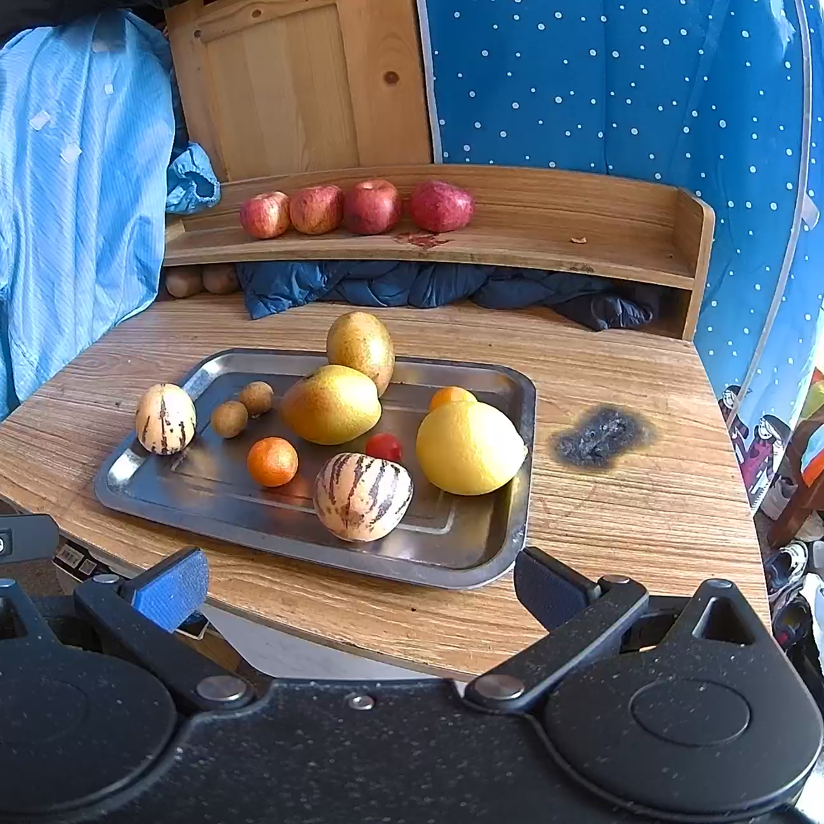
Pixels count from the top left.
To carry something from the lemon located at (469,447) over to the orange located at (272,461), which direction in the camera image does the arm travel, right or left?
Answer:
Left.
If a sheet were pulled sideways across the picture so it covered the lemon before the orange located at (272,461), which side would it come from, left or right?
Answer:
Right.
